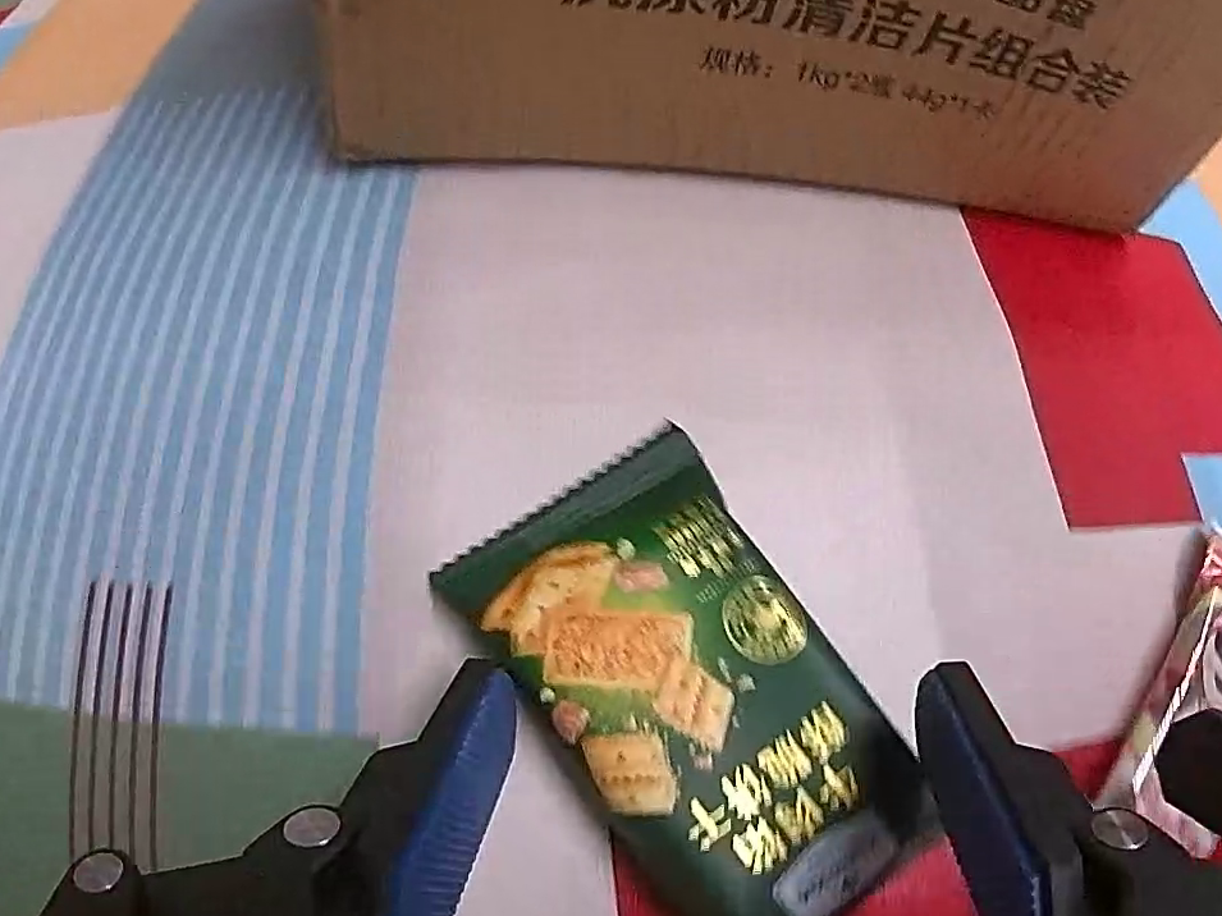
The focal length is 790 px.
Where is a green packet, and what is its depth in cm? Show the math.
Pixel: (706, 711)
Opposite edges: (586, 786), (811, 621)
Size in the image = sqrt((811 - 586)**2 + (786 - 621)**2) = 279 px
Real size ~ 4.4 cm
Distance from the camera = focal length * real size / size in the image = 790 * 4.4 / 279 = 12.5 cm
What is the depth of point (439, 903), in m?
0.078
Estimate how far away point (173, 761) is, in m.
0.101
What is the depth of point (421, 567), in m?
0.127
